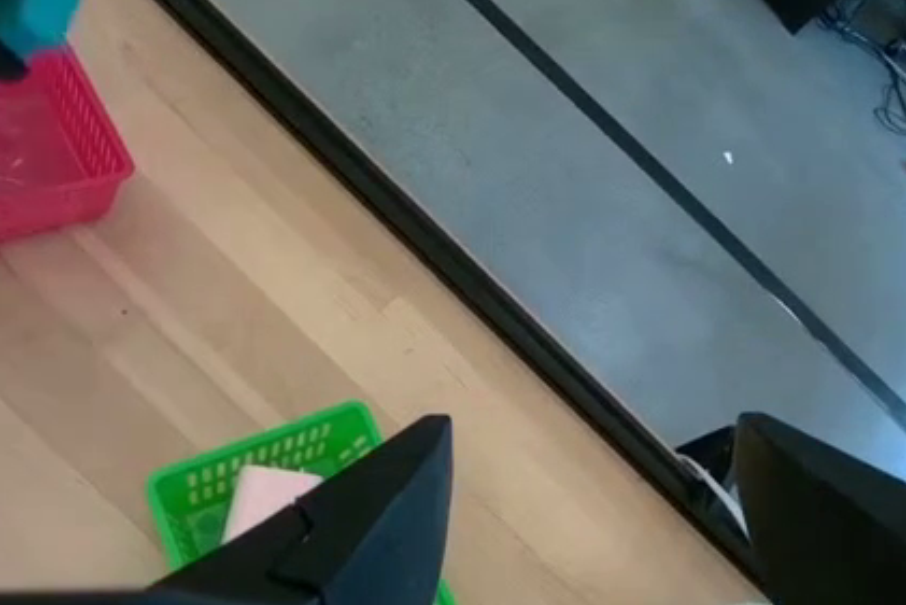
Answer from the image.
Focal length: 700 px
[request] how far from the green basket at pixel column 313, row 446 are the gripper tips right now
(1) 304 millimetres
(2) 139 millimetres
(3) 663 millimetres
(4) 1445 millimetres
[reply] (1) 304 millimetres
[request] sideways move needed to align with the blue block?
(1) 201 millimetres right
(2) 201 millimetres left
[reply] (2) 201 millimetres left
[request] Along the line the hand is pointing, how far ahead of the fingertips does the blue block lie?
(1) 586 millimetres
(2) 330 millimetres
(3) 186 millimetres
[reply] (3) 186 millimetres
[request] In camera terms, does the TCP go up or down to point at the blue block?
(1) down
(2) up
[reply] (2) up
